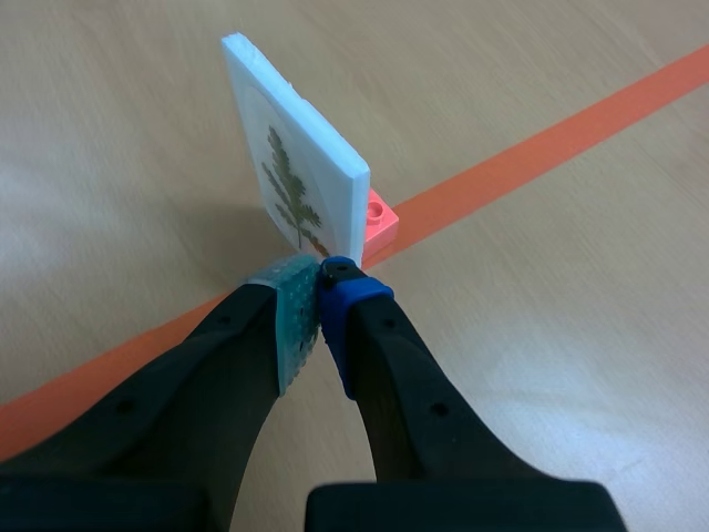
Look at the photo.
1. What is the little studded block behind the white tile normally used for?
It is normally used for snapping together with other toy bricks to build things.
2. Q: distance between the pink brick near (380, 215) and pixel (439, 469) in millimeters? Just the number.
128
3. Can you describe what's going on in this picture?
A dark two-fingered gripper reaches over a pale wood-grain surface with a coloured stripe running across it. Just beyond its fingertips, a white tile with a leafy sprig picture stands upright, with a small studded toy brick behind it.
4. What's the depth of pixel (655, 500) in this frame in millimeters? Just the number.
160
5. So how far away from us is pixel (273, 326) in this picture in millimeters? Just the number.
102
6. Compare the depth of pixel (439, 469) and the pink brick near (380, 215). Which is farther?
pink brick near (380, 215)
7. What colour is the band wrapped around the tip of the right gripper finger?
Bright blue
